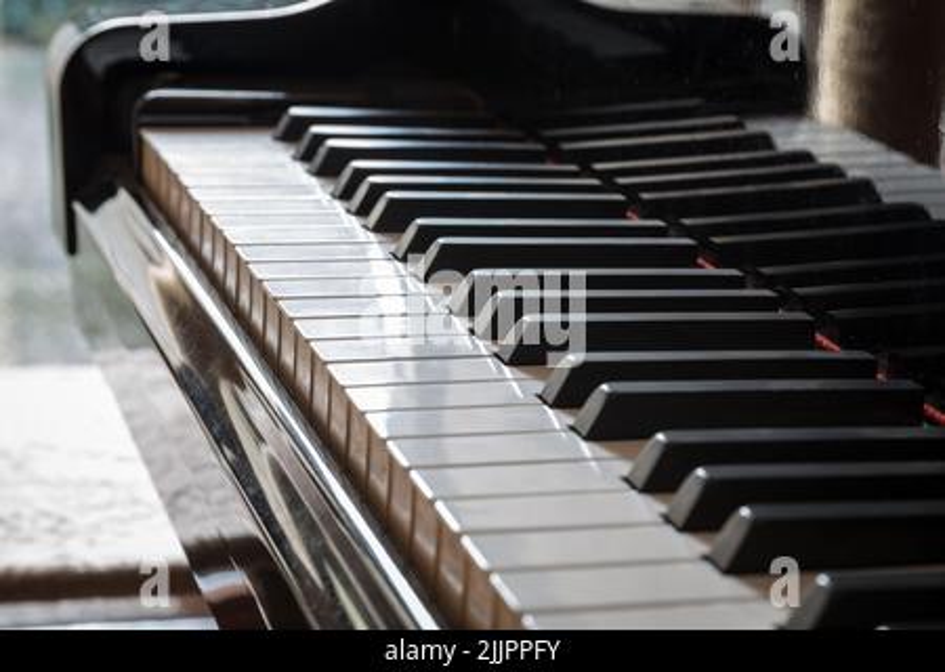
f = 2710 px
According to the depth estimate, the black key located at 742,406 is 71.6 cm from the camera.
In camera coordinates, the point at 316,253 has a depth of 90.1 cm.
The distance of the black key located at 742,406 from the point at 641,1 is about 26.2 cm.
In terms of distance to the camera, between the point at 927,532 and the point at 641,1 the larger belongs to the point at 641,1.
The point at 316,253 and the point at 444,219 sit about 5.0 cm from each other.
